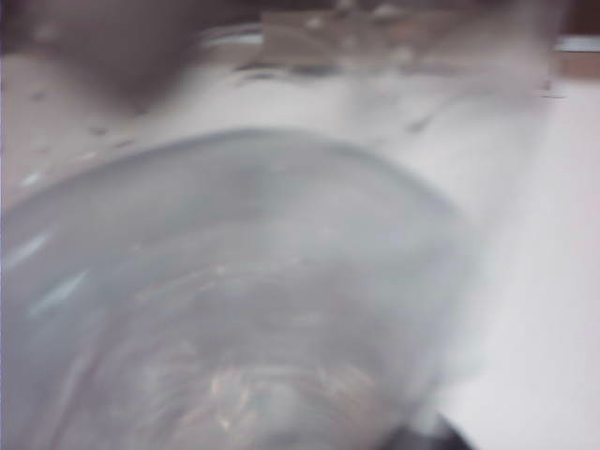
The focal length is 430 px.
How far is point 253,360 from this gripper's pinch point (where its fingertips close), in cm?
10.4

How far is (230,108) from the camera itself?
0.468 m

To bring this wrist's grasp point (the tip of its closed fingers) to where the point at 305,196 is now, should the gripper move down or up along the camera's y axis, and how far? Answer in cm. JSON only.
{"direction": "up", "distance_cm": 5.7}

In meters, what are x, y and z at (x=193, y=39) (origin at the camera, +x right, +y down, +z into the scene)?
(-0.174, -0.286, 0.668)

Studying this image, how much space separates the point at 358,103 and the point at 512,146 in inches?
6.45

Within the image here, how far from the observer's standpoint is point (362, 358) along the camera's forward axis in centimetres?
18.9

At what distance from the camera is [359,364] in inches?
7.37

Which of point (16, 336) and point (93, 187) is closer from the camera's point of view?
point (16, 336)

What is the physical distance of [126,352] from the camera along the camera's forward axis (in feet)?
0.683

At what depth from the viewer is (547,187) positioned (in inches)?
11.01

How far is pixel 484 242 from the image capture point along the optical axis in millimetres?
242

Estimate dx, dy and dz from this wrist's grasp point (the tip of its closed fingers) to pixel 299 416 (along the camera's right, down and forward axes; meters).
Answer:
(0.007, 0.040, 0.074)

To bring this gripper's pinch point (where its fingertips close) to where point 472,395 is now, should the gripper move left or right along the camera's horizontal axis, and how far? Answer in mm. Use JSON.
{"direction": "right", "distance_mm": 74}

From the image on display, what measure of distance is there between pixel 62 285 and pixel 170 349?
0.096 m

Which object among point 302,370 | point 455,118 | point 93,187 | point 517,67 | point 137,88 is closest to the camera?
point 302,370

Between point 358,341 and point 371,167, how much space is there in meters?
0.165

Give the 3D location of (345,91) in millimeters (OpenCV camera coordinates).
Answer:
(44, -146, 472)

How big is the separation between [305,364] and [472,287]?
0.093 m

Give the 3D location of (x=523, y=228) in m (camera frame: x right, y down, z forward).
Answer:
(0.127, 0.003, 0.249)

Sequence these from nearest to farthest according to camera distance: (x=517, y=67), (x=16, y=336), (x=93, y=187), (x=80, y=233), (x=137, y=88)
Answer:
(x=16, y=336) < (x=80, y=233) < (x=93, y=187) < (x=517, y=67) < (x=137, y=88)

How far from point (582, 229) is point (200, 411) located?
0.224 meters

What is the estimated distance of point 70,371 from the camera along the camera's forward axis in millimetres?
203

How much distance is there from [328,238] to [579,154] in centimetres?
20.0

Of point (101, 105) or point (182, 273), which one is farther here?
point (101, 105)

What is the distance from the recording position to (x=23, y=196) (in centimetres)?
34.8

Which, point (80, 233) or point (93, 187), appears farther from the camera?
point (93, 187)

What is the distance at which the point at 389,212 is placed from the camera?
27.8 centimetres
